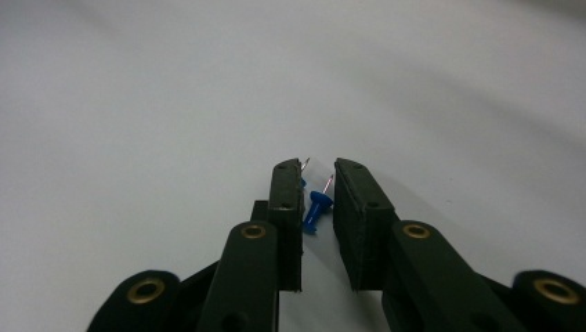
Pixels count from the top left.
Question: For this image, determine the depth of the spot at column 267, row 93. Use a full sentence.
Answer: Seen from the camera, the spot at column 267, row 93 lies at a depth of 6 in.

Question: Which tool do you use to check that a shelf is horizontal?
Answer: A spirit level

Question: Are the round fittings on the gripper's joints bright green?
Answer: No, they're brass-coloured.

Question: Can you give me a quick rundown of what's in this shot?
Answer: A dark two-jaw gripper reaches in from the bottom of the frame over a plain, pale surface. Between its jaw tips there's a blue push pin, with what looks like part of another pin and a clear piece just behind it. The rest of the surface looks mostly bare, with soft shadows.

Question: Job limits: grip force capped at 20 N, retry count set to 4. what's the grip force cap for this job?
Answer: The grip force is capped at 20 N.

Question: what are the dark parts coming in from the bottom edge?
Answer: Gripper jaws and their linkages

Question: how far away is the small blue push pin @ column 315, row 208 from the camera in this shot
Use a full sentence.
Answer: The small blue push pin @ column 315, row 208 has a depth from the camera of 4 in.

Question: Tell me if the spot at column 528, row 31 is beyond 3 in from the camera. Write 1 for yes and 0 for no.
Answer: 1

